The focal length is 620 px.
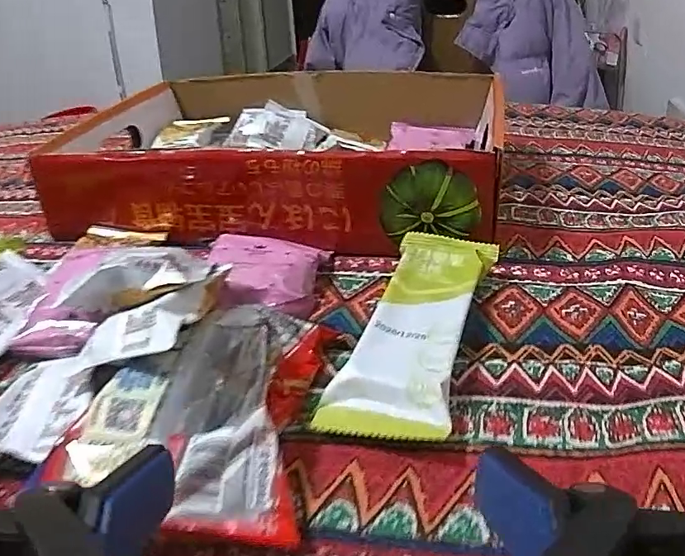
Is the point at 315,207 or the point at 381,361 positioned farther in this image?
the point at 315,207

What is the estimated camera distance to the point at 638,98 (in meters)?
1.656

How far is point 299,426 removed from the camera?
9.81 inches

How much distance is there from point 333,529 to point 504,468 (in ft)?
0.343

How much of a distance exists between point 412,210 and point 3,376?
0.801ft

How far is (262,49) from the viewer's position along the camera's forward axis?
4150 mm

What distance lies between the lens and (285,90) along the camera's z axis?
1.832ft

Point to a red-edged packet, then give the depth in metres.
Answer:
[236,458], 0.202 metres

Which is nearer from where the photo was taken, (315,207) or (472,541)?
(472,541)

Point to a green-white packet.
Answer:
(401, 343)

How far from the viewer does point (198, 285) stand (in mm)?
268

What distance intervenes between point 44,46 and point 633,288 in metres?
3.211

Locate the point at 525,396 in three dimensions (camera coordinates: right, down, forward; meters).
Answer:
(0.080, 0.051, 0.256)

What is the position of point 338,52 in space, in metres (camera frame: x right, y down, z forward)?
(-0.008, -0.500, 1.301)

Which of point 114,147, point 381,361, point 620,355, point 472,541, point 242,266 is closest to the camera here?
point 472,541

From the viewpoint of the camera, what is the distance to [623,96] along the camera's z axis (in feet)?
6.003

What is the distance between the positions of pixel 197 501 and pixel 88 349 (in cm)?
9.9

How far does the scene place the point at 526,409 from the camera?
249mm

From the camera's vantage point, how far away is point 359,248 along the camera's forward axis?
370mm
